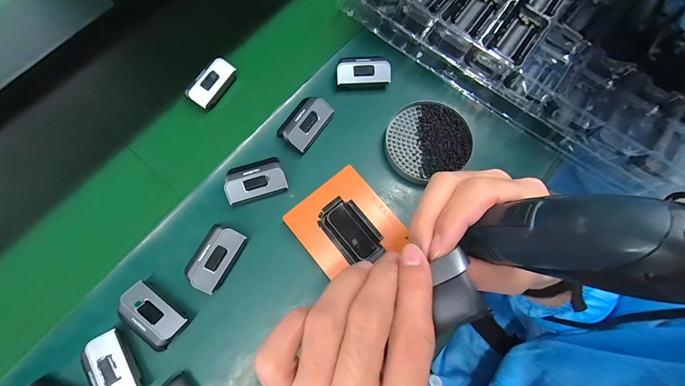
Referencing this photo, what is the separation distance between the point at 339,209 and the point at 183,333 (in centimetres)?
23.3

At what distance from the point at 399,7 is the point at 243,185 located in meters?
0.312

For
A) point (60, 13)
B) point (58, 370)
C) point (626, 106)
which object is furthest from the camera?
point (60, 13)

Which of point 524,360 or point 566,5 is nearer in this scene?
point 524,360

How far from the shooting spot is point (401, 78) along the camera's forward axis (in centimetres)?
42.9

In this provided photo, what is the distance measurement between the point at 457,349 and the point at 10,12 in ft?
3.141

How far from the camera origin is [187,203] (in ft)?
1.194

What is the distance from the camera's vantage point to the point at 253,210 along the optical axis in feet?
1.222

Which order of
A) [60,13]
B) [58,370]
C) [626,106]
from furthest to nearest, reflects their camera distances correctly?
[60,13] → [626,106] → [58,370]

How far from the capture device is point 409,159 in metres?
0.385

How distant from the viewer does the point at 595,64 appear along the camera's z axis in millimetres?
371

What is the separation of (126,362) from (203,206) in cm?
18.5

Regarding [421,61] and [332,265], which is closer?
[332,265]

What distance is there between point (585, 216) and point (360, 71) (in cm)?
35.0

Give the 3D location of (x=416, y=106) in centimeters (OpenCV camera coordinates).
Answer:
(10.4, -12.1, 40.3)

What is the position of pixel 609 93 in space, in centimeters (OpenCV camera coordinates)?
(34.6, -12.9, 37.4)

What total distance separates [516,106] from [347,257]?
0.294m

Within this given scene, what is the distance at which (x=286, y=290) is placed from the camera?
357 millimetres

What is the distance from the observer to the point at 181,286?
1.148 feet

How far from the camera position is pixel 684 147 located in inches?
14.05

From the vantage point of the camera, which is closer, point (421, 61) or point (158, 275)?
point (158, 275)

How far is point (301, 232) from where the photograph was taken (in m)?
0.352

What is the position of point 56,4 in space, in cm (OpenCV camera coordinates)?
(-53.1, -35.0, 53.6)
